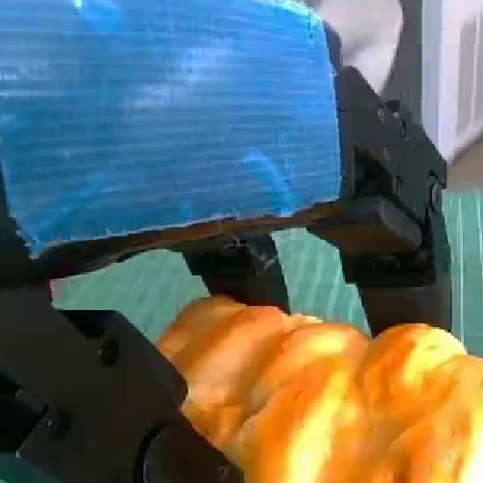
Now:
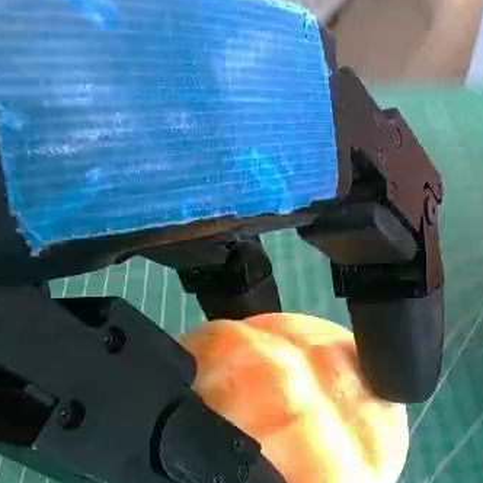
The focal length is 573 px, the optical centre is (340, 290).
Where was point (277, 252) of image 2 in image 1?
hidden
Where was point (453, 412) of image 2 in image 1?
out of view
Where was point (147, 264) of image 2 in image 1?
hidden
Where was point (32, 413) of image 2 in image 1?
on the gripper
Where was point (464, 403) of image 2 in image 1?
out of view
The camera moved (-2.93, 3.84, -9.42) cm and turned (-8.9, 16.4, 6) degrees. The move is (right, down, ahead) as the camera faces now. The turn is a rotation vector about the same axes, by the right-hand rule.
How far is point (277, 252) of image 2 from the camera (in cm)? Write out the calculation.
Same point in image 1: hidden, so can't triangulate
Estimated depth ≈ 32.4 cm
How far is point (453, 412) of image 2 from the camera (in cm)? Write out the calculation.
Same point in image 1: out of view, so can't triangulate
Estimated depth ≈ 26.1 cm
